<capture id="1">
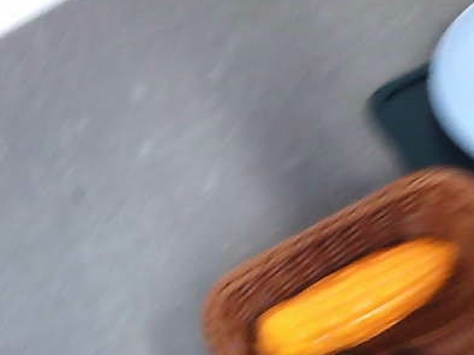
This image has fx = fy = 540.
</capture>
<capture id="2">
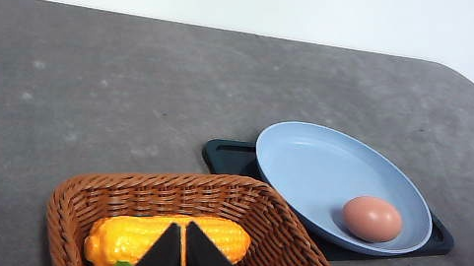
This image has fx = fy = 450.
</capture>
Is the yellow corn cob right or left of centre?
left
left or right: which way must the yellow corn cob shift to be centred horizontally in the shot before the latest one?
left
